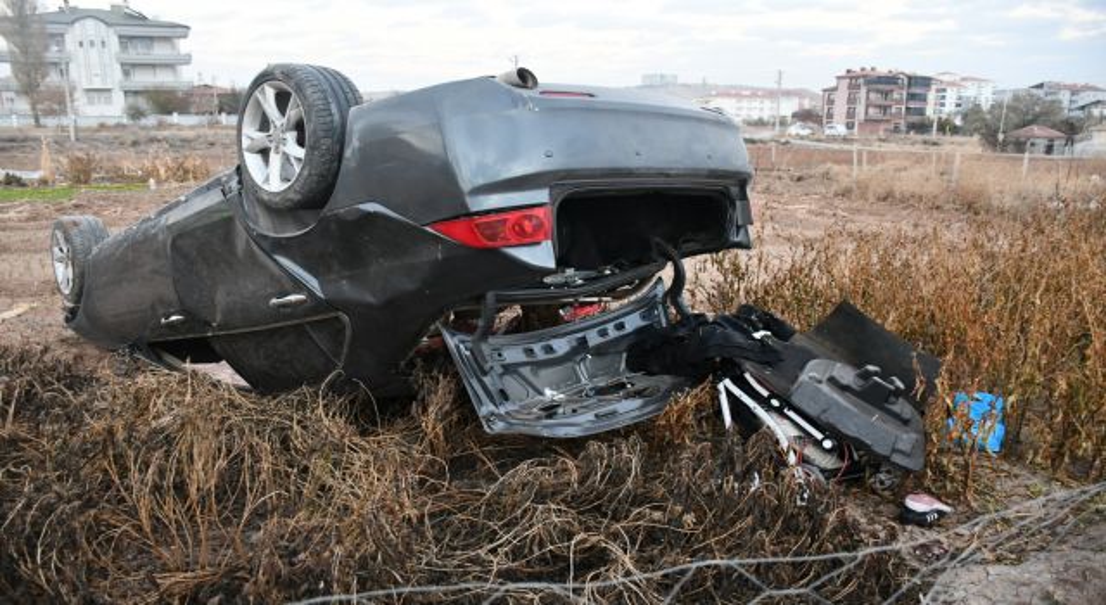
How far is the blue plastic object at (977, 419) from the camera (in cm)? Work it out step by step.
Opposite edges: (979, 391), (979, 450)
Physical size ≈ 27.0 cm
Apparent size = 450 - 391 = 59 px
Focal length ≈ 910 px
Depth = focal length × physical size / apparent size = 910 × 27.0 / 59 = 416.4 cm
